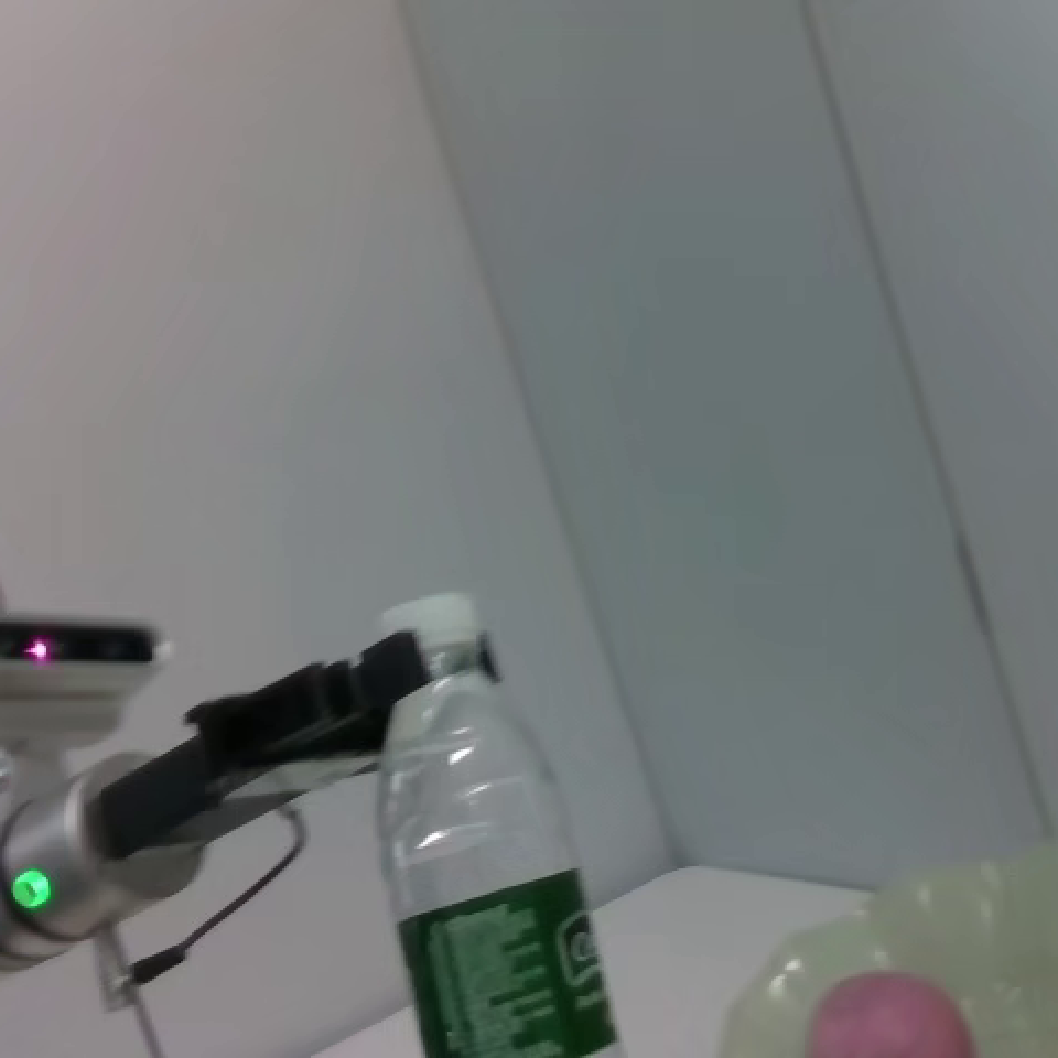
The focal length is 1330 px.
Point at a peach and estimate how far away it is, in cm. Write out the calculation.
Pixel: (889, 1023)
Edges: (814, 1015), (962, 1015)
Apparent size = 962 - 814 = 148 px
True size ~ 5.9 cm
Depth = focal length * true size / apparent size = 1330 * 5.9 / 148 = 53.0 cm
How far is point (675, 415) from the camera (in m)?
0.860
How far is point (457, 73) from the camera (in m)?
0.967
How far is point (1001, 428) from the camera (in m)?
0.632
